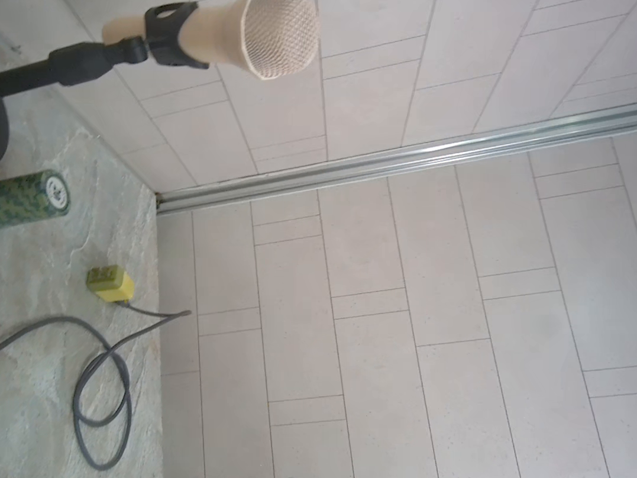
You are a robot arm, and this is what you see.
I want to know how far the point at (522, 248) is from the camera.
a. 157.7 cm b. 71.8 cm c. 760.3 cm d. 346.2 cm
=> b
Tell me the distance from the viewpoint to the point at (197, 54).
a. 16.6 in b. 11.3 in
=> b
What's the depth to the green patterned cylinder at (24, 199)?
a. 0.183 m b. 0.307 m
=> b
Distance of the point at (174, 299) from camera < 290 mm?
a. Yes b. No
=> b
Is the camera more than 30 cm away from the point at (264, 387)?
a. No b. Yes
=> b
